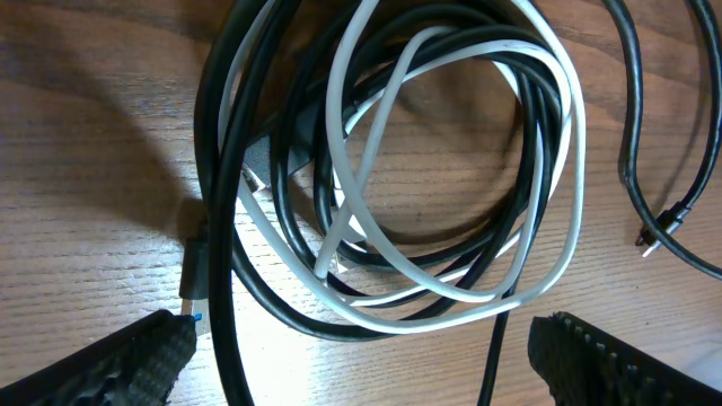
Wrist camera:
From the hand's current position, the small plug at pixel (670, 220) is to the right.
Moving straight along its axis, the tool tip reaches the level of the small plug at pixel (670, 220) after 8.8 cm.
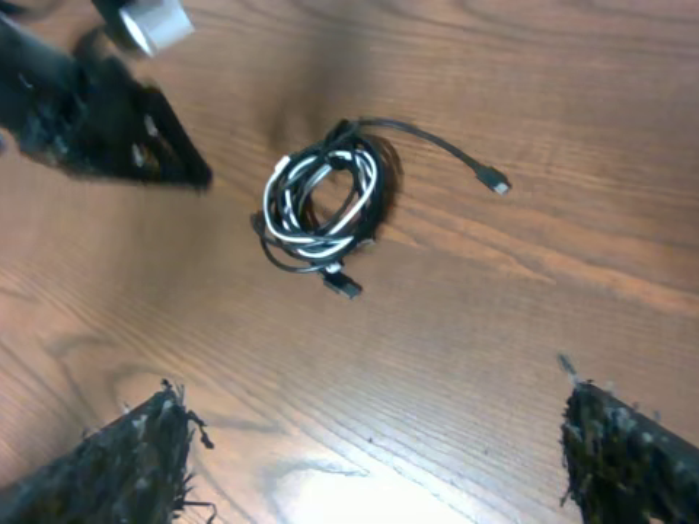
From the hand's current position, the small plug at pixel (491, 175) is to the right.
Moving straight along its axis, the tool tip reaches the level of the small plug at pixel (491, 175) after 30.6 cm.
